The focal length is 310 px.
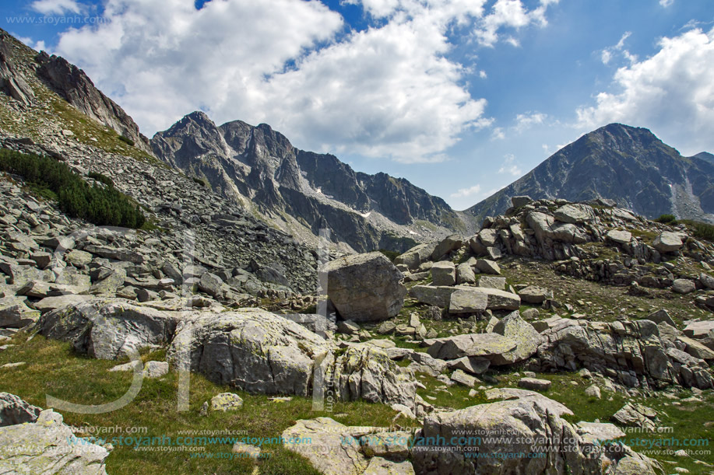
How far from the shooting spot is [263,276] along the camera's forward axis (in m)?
38.1

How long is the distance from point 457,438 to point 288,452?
16.3 ft

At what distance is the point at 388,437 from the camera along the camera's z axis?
9.73 metres

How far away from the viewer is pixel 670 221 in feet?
161

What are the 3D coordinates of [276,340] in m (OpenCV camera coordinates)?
(-3.54, 4.49, 13.39)

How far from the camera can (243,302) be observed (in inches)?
1123

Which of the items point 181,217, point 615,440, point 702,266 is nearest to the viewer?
point 615,440

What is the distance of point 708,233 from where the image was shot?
40375mm

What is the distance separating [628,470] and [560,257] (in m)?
32.6

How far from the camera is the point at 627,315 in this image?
26.0 m

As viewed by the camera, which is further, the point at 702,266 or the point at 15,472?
the point at 702,266

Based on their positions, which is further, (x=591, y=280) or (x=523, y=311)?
(x=591, y=280)

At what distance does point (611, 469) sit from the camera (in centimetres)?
983

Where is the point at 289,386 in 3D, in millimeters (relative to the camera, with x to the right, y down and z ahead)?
(-2706, 5971, 12250)

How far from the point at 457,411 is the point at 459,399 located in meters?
6.10

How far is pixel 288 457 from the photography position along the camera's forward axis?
27.4 feet

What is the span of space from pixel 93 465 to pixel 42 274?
2084 centimetres

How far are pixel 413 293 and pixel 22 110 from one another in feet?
273

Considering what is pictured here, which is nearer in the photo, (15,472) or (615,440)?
(15,472)

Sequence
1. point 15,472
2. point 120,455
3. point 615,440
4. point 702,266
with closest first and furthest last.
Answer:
point 15,472
point 120,455
point 615,440
point 702,266

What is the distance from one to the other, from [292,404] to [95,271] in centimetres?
2205

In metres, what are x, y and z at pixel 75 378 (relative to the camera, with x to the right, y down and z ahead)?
(-9.41, 4.73, 10.23)

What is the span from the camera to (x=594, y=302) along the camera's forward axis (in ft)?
94.6
